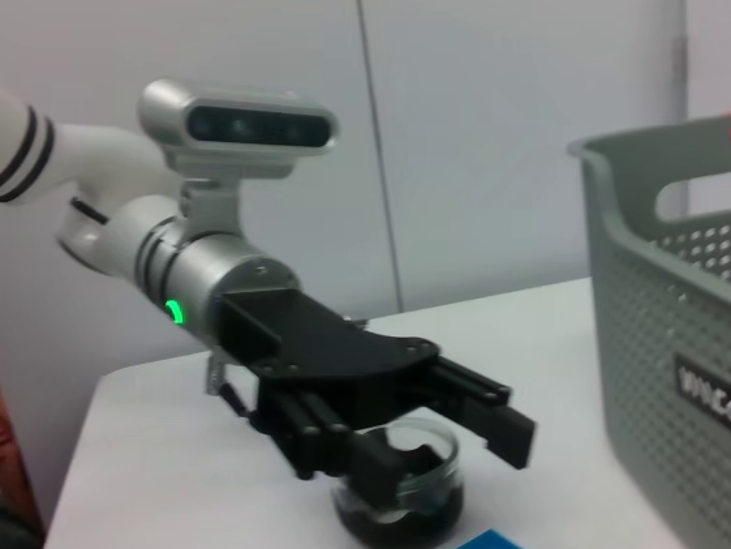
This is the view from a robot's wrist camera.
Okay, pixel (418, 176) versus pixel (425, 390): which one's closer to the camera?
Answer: Pixel (425, 390).
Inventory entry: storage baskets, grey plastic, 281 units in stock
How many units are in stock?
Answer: There are 281 units in stock.
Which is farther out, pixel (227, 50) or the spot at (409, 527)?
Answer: Pixel (227, 50).
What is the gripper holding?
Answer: The black gripper's jaws are open near a clear glass container with a dark lower part, and it doesn't clearly have a grip on anything.
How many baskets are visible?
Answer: One basket
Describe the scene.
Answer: A white and silver robot arm with a camera mounted on it reaches over a white table, its black gripper near a round glass container with a dark lower part. A grey plastic basket with holes and a dark label stands on the right, and part of something blue shows at the bottom edge. Pale wall panels are behind the table.
